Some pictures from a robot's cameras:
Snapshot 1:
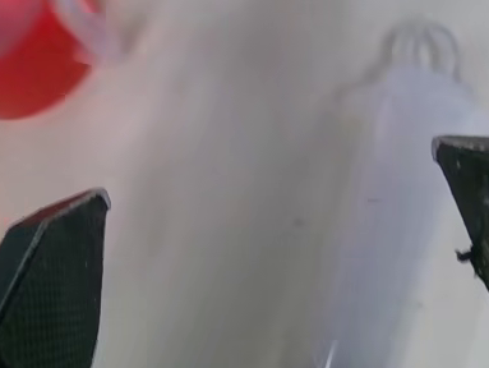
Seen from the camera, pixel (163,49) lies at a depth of 22.4 cm.
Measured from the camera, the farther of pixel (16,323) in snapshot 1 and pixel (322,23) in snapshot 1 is pixel (322,23) in snapshot 1.
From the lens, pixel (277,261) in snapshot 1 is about 20.2 cm away.
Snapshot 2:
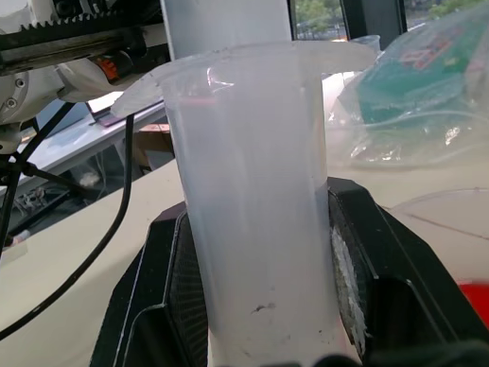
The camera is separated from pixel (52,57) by 10.9 cm.
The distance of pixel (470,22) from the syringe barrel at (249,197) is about 41.1 cm.
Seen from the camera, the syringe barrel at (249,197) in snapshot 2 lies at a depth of 7.5 cm.
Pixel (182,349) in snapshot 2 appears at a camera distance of 6.4 cm.
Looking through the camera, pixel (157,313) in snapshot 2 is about 6.0 cm away.
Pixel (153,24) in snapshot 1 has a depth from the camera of 22.7 cm.
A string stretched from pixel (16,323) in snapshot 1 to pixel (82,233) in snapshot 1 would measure 2.9 cm.
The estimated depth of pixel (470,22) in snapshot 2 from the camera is 38.0 cm.
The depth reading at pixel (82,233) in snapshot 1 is 9.1 cm.
